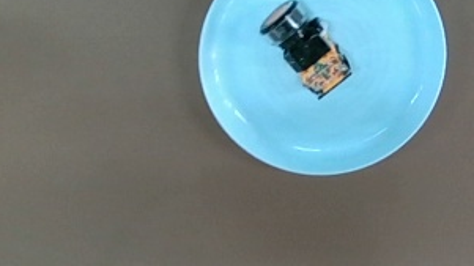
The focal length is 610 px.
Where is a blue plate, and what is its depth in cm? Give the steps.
Location: (377, 10)
Opposite edges: (199, 55), (444, 55)
Size in pixels = 444 - 199 = 245 px
Actual size ≈ 18.5 cm
Depth = focal length · actual size / size in pixels = 610 · 18.5 / 245 = 46.1 cm
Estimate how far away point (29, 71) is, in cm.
46.2
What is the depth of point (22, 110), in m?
0.475
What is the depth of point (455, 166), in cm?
52.2
